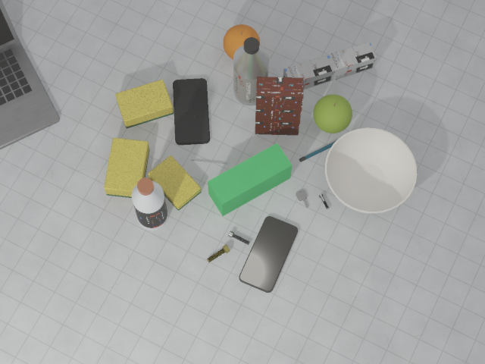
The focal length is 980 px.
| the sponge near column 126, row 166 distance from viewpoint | 192 cm. |
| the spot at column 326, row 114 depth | 193 cm. |
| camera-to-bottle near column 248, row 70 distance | 188 cm. |
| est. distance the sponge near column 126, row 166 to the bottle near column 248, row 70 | 31 cm. |
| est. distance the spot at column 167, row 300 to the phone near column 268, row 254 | 21 cm. |
